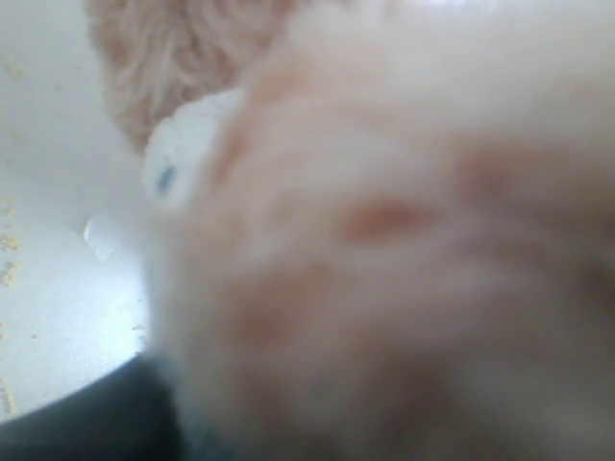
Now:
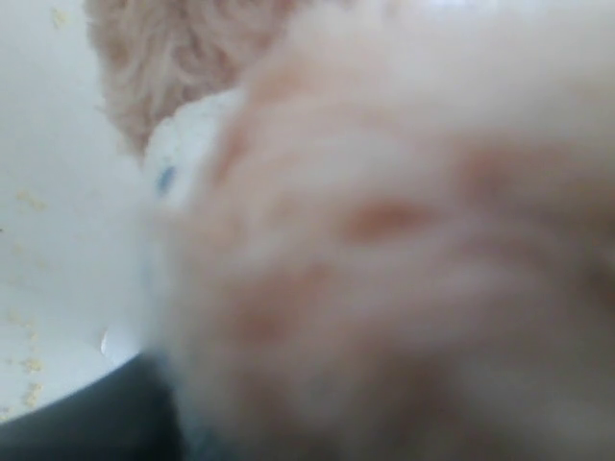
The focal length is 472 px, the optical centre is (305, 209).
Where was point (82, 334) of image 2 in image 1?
[64, 218]
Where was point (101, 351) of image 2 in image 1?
[84, 238]
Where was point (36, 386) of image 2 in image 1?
[13, 265]
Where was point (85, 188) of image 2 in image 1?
[68, 60]
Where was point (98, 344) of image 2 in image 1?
[81, 230]
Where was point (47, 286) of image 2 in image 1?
[25, 161]
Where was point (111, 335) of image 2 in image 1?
[96, 224]
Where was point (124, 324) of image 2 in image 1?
[110, 214]
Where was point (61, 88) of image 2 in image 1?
out of view
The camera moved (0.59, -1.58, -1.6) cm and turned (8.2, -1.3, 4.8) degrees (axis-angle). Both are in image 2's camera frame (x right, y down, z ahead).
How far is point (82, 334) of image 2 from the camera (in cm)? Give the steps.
Same point in image 1: (64, 218)
Lens distortion: small
With the camera's turn undone = (64, 218) rotated by (-8.2, 1.3, -4.8) degrees = (78, 306)
Parallax in y = 306 − 334 = -28 px
Pixels from centre = 306 − 209 = 97 px
Depth = (focal length × move down − pixels from centre × move ahead) ÷ parallax = (472 × (-1.58) − 97 × (-1.6)) ÷ (-28) = (-745.76 − (-155.2)) ÷ (-28) = -590.56 ÷ (-28) = 21.1 cm
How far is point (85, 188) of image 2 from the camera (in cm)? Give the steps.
Same point in image 1: (68, 60)
Lens distortion: small
With the camera's turn undone = (68, 60) rotated by (-8.2, 1.3, -4.8) degrees = (80, 151)
Parallax in y = 151 − 188 = -37 px
Pixels from centre = 151 − 209 = -58 px
Depth = (focal length × move down − pixels from centre × move ahead) ÷ parallax = (472 × (-1.58) − (-58) × (-1.6)) ÷ (-37) = (-745.76 − 92.8) ÷ (-37) = -838.56 ÷ (-37) = 22.7 cm
